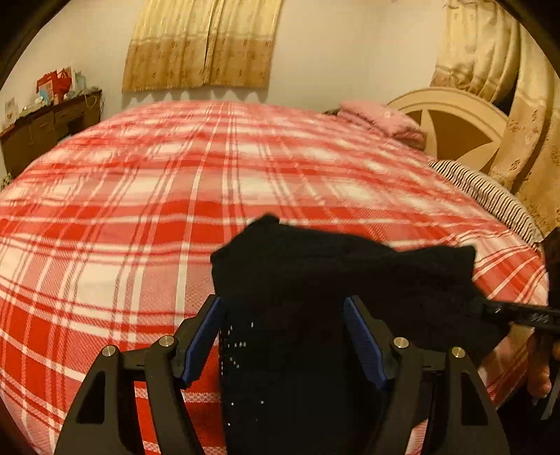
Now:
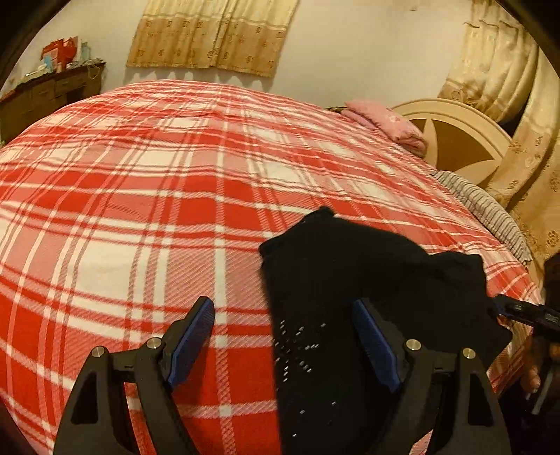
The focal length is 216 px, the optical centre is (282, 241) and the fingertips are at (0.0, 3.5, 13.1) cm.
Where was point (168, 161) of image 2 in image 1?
[151, 188]
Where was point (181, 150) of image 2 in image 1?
[163, 176]
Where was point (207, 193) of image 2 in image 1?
[179, 215]
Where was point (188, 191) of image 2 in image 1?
[164, 214]
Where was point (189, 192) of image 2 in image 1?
[165, 215]
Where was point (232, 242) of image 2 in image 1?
[196, 257]
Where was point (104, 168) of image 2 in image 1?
[98, 200]
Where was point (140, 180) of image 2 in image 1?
[127, 208]
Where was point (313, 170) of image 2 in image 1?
[290, 179]
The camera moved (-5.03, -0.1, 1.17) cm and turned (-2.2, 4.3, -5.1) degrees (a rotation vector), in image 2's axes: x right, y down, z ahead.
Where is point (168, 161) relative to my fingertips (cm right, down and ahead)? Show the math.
Same point in image 1: (151, 188)
Lens distortion: too large to triangulate
Estimated depth ≈ 21.0 cm
Right of the camera ≈ -13.0 cm
Down from the camera ≈ -9.2 cm
Offset = (right, down, depth) - fingertips = (-13.0, -9.2, 21.0) - (0.0, 3.5, 13.1) = (-13.0, -12.7, 7.9) cm
Between the fingers? no
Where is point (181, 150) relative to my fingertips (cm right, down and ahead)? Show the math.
Same point in image 1: (163, 176)
Lens distortion: too large to triangulate
Estimated depth ≈ 23.7 cm
Right of the camera ≈ -13.0 cm
Down from the camera ≈ -11.7 cm
Offset = (right, down, depth) - fingertips = (-13.0, -11.7, 23.7) - (0.0, 3.5, 13.1) = (-13.0, -15.2, 10.6) cm
Between the fingers? no
